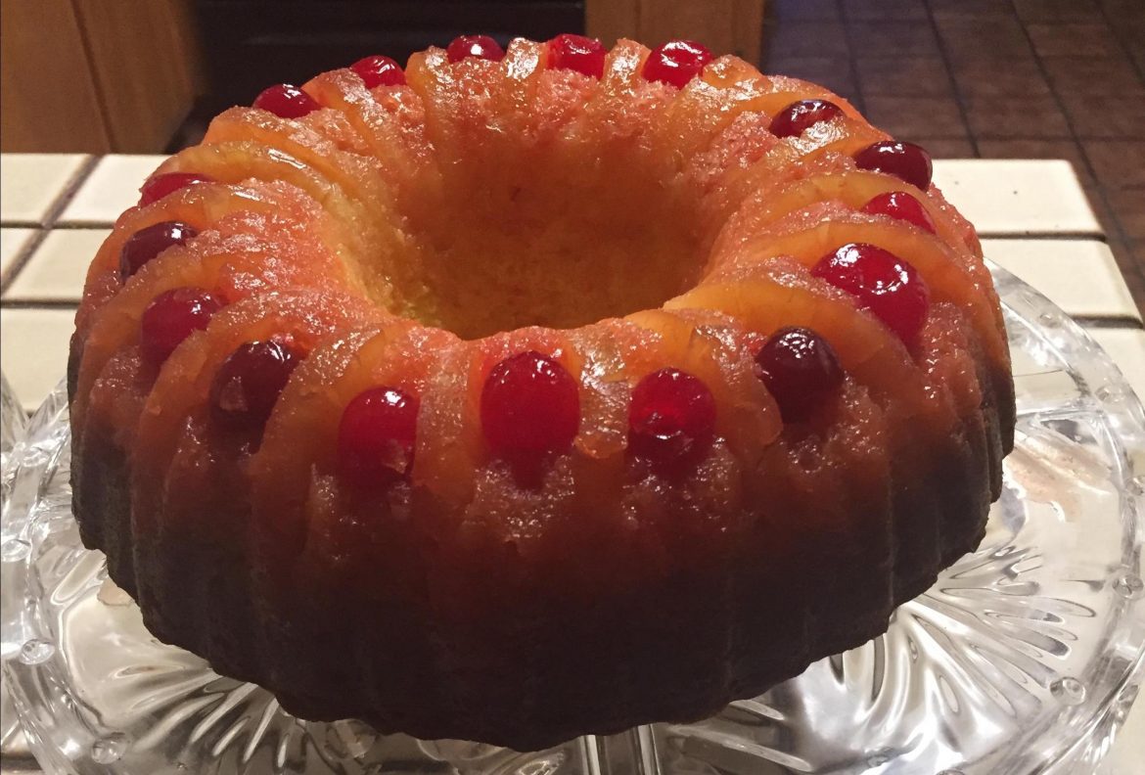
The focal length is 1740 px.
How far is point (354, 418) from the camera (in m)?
0.410
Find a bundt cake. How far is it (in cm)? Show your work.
Position in the image: (536, 386)
Edge pixels: (75, 420), (1003, 358)
Apparent size = √((1003 − 75)² + (420 − 358)²) = 930 px
Physical size ≈ 23.1 cm
Distance = focal length × physical size / apparent size = 1740 × 23.1 / 930 = 43.2 cm
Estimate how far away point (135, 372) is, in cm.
44.9
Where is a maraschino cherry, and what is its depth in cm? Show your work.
Position in the image: (529, 409)
Edge pixels: (525, 472), (533, 350)
Apparent size = √((533 − 525)² + (472 − 350)²) = 122 px
Physical size ≈ 2.9 cm
Distance = focal length × physical size / apparent size = 1740 × 2.9 / 122 = 41.4 cm
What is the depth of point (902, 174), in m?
0.483
